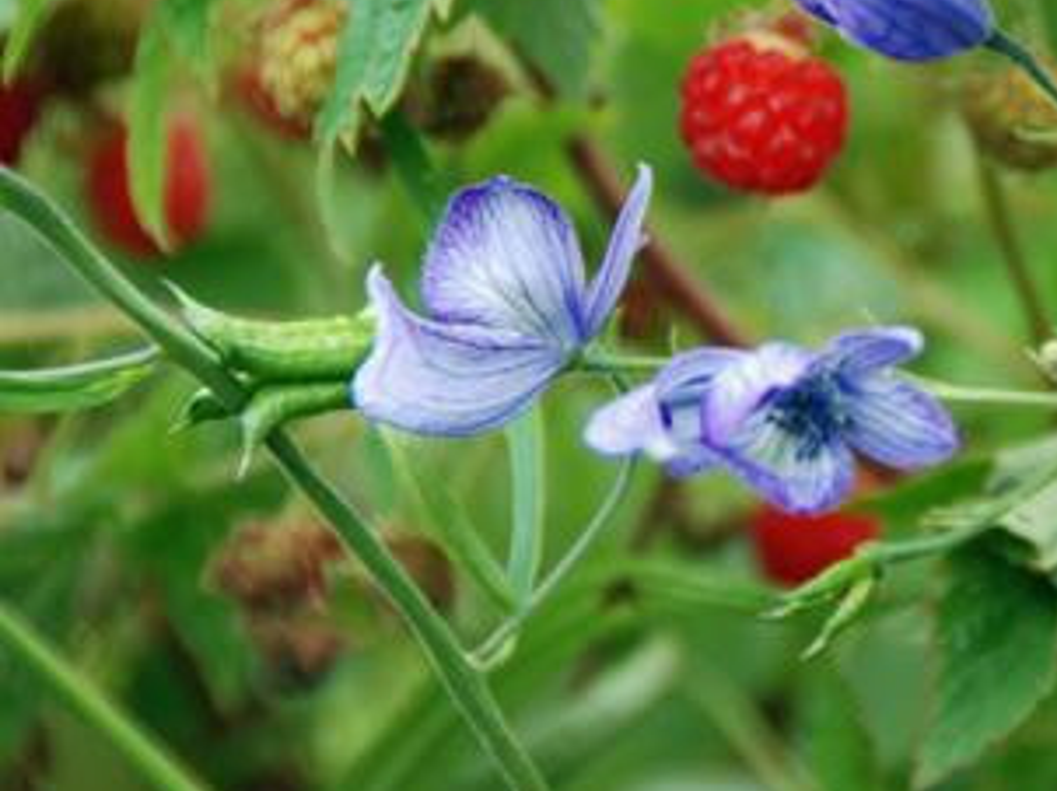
Judging by depth only, is the spot at x=26, y=120 nearer to the viewer than the spot at x=239, y=376? -> nope
What's the 3D distance the flower petal at x=446, y=372 to the spot at x=26, y=120? (Unit: centimetres) Digits only. -> 21.3
What's the distance to the flower petal at x=446, y=372 from the camera position? (Unit: centimetres) Digits only. -> 38.2
Let me know whether the spot at x=838, y=386 is farther from the camera than 20 centimetres. -> yep
Work out how far the spot at x=785, y=470 is from the camera's viewpoint. (Unit: centimetres) Digits only. -> 37.8
